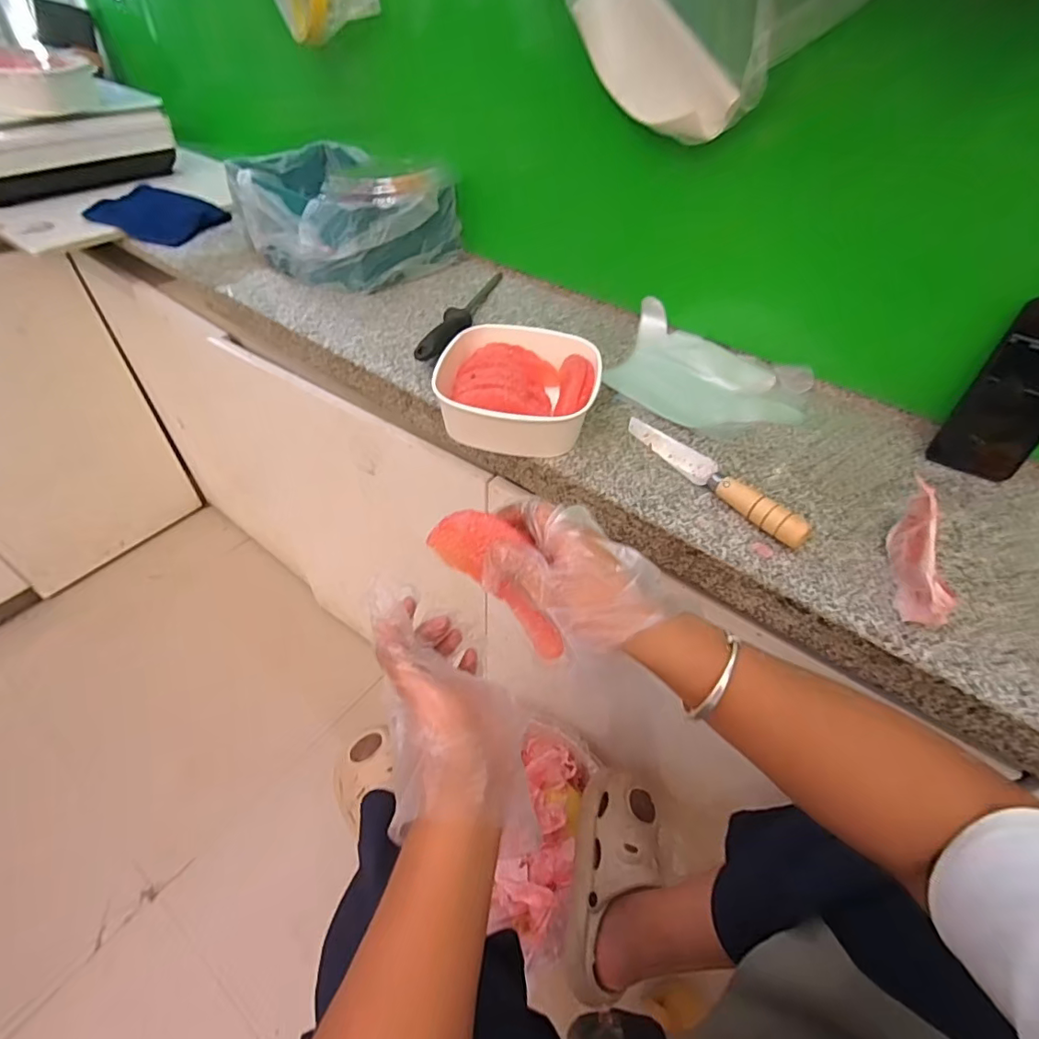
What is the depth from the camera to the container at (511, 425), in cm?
55.4
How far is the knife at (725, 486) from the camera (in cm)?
49.7
